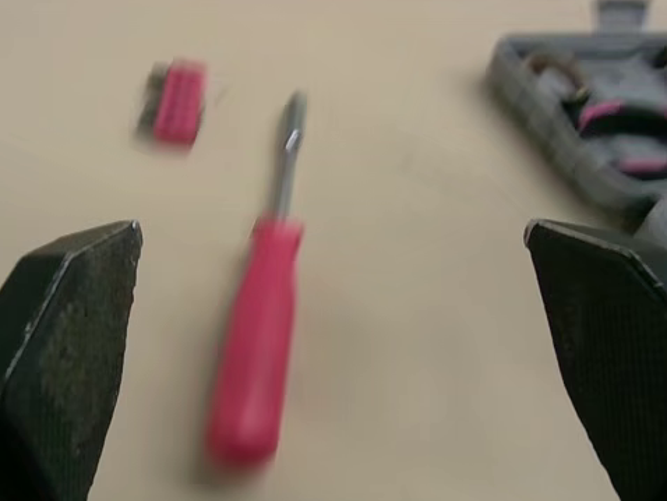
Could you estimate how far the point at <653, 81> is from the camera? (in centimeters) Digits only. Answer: 31.8
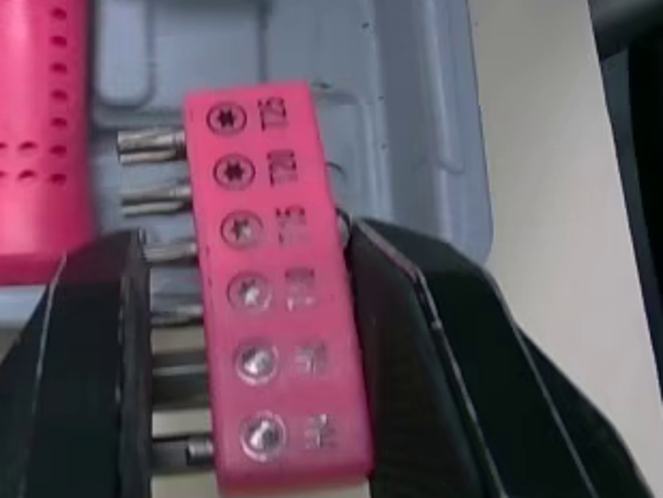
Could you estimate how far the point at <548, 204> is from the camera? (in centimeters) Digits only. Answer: 14.9
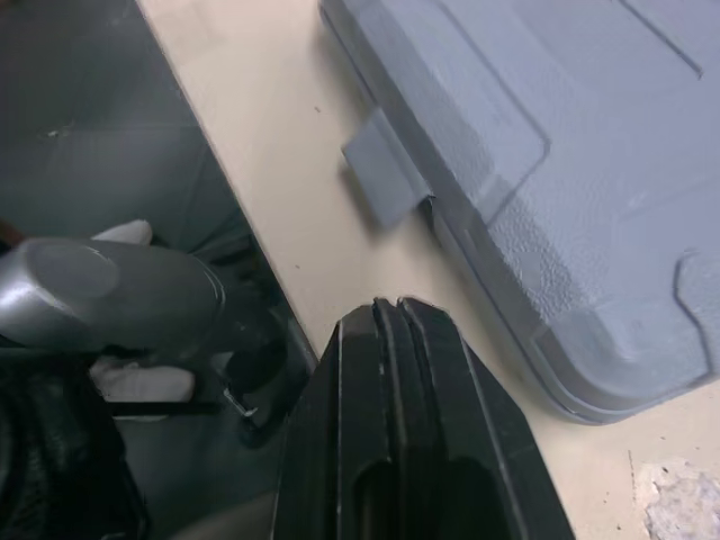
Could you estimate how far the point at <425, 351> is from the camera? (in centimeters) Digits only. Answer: 7.0
